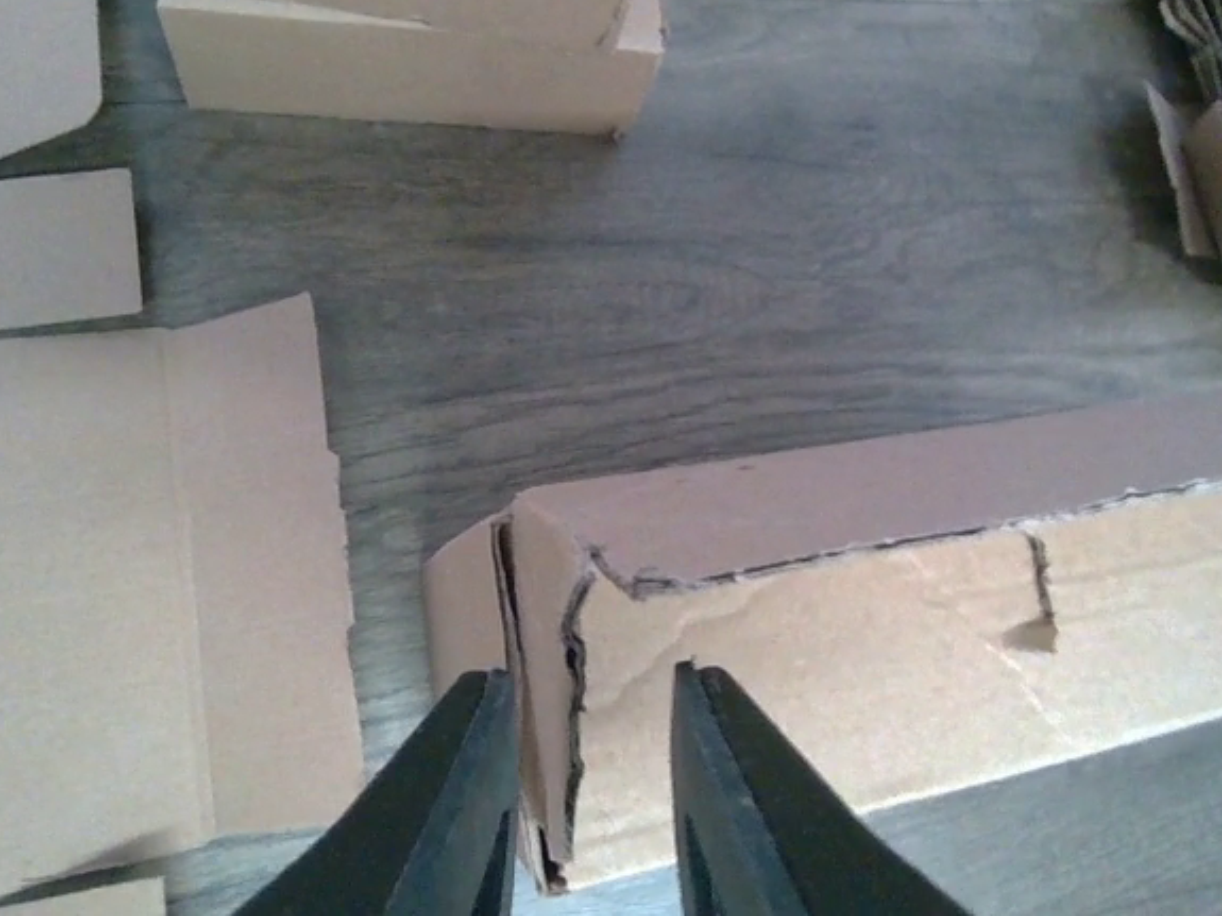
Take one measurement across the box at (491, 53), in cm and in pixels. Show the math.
Actual span: about 18.3 cm
Edges: (180, 78), (661, 40)
Apparent span = sqrt((661 - 180)^2 + (78 - 40)^2) = 482 px
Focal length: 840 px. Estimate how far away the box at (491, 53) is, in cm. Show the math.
Depth = focal length * actual span / apparent span = 840 * 18.3 / 482 = 31.9 cm
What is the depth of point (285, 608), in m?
0.27
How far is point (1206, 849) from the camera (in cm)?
36.8
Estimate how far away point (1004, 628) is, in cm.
15.8
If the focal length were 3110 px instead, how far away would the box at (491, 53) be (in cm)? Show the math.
Depth = focal length * actual span / apparent span = 3110 * 18.3 / 482 = 118.1 cm
